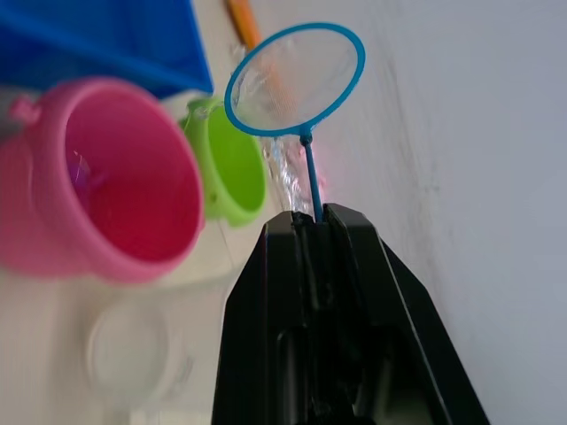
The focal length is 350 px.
1. I want to know how far the spot at (326, 249) is from the camera. Report lengths in centimetres. No need to be exact. Use a full sentence.
The depth of the spot at (326, 249) is 7 cm.
2. Calculate the distance from the spot at (326, 249) to the spot at (348, 219). Report lengths in centimetres. No need to be exact. Use a full sentence.
Measured point to point, the spot at (326, 249) and the spot at (348, 219) are 1 cm apart.
3. Depth check: is the spot at (392, 18) in front of the spot at (348, 219) from the camera's point of view? (Y/N)
N
4. Based on this photo, what's the distance between the spot at (56, 346) and the spot at (422, 289), in centimetres? No need to be exact. Use a full sentence.
distance from the spot at (56, 346) to the spot at (422, 289) is roughly 23 cm
